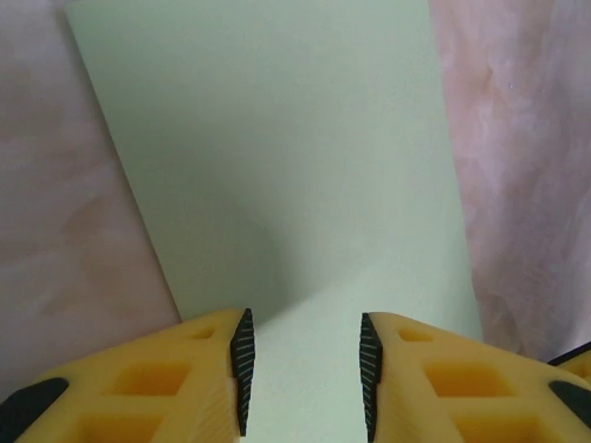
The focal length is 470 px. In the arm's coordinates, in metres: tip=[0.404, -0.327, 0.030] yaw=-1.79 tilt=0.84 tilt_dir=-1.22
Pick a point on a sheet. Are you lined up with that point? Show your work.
Sheet: at (287, 148)
Going straight down, the gripper lands at: (268, 316)
Offset right in the image ≈ 0.005 m
Offset up in the image ≈ 0.037 m
Image right, in the arm's axes = (cos(yaw), sin(yaw)) = (cos(-1.79), sin(-1.79)) = (-0.217, -0.976)
Image up, in the arm's axes = (-sin(yaw), cos(yaw)) = (0.976, -0.217)
Move = offset right × image right + offset up × image up = 0.005 × (-0.217, -0.976) + 0.037 × (0.976, -0.217) = (0.035, -0.013) m
Target = tip + move = (0.404, -0.327) + (0.035, -0.013) = (0.439, -0.340) m
Distance to move = √(0.035² + (-0.013)²) = 0.037 m
Lined up (within 0.02 m)? 0.037 ≥ 0.02, so no
